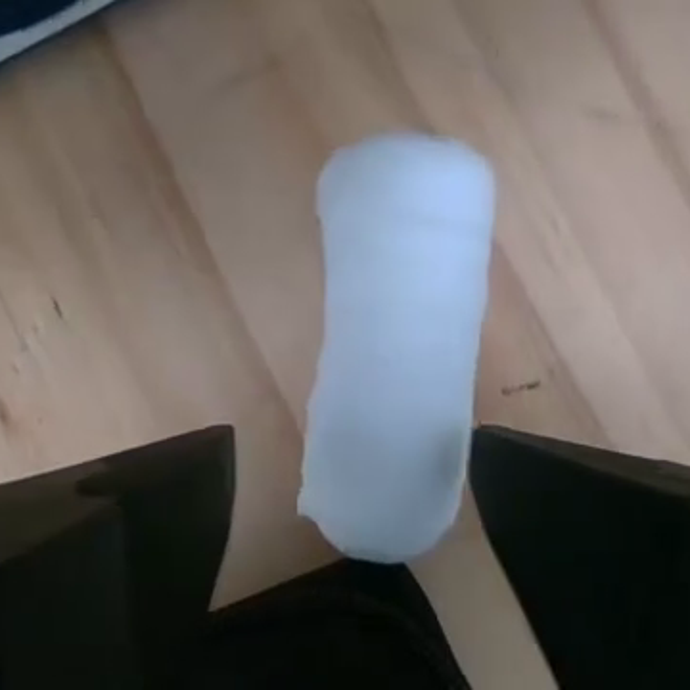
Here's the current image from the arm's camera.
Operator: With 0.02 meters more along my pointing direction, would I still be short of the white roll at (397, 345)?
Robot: no
